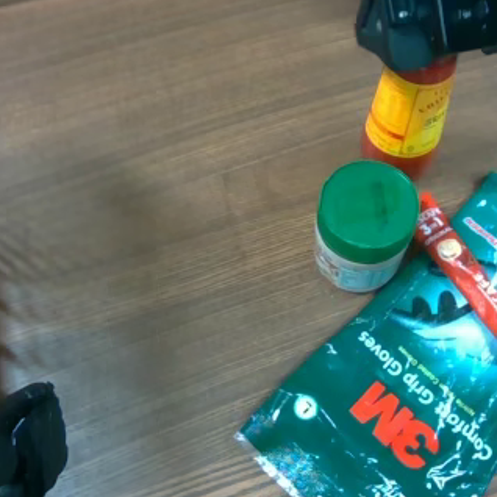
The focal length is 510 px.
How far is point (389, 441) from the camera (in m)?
0.32
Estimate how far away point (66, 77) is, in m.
0.49
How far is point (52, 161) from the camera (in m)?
0.44
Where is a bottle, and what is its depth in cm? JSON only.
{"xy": [405, 122], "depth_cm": 35.8}
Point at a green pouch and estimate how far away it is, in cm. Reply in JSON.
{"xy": [380, 432], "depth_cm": 32.6}
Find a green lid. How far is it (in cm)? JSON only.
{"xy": [366, 213], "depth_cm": 32.4}
